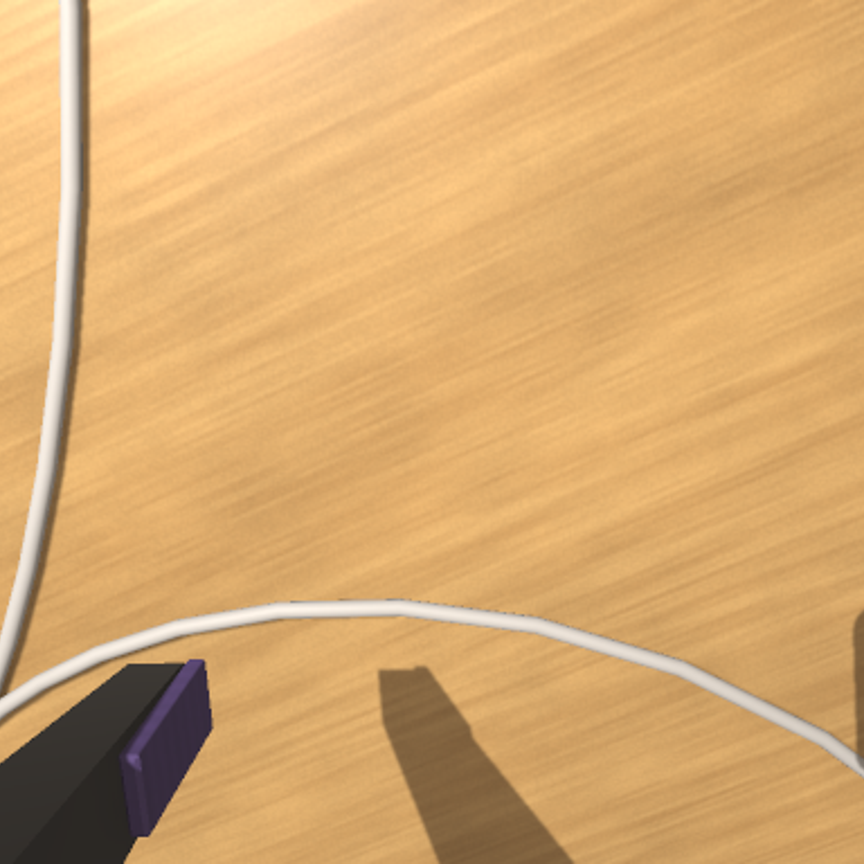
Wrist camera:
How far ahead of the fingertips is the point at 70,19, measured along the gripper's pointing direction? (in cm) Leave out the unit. 5.3
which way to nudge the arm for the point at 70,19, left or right left
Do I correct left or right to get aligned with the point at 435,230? left
